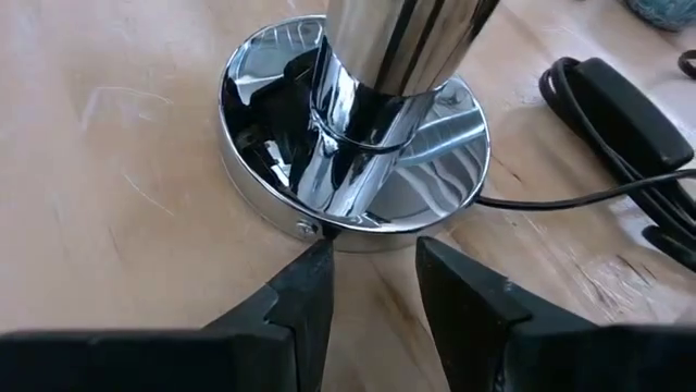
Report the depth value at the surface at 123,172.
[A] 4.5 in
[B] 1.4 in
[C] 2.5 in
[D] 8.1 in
[A] 4.5 in
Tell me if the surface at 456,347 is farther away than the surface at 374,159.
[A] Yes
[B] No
[B] No
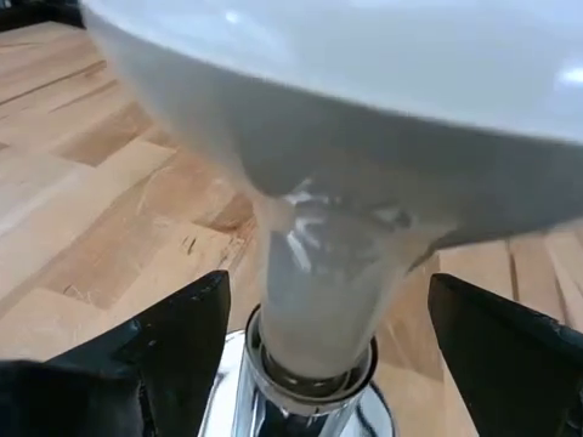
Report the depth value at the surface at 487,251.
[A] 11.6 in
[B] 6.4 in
[A] 11.6 in
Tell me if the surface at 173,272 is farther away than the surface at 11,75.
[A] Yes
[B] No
[B] No
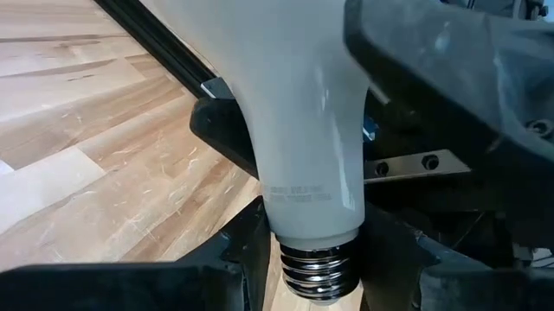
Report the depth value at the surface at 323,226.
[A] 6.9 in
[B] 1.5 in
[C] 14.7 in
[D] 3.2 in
[D] 3.2 in
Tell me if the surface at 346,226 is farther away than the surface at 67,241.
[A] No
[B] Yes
[A] No
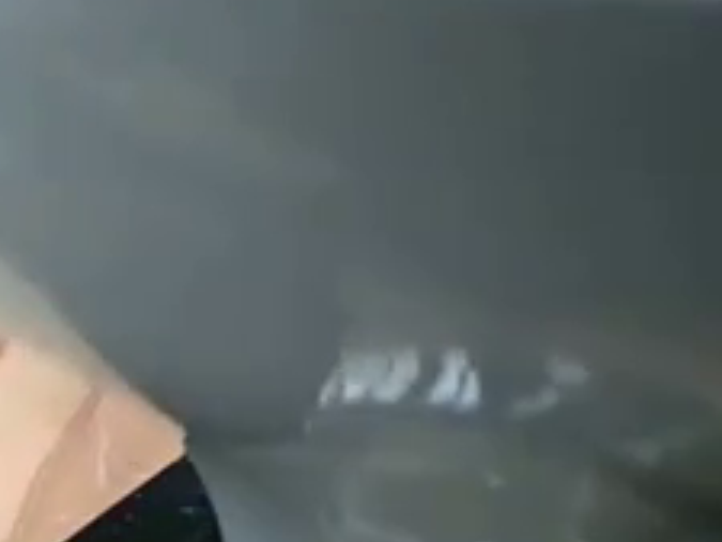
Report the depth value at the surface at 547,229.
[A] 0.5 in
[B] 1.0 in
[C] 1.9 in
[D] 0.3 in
[C] 1.9 in
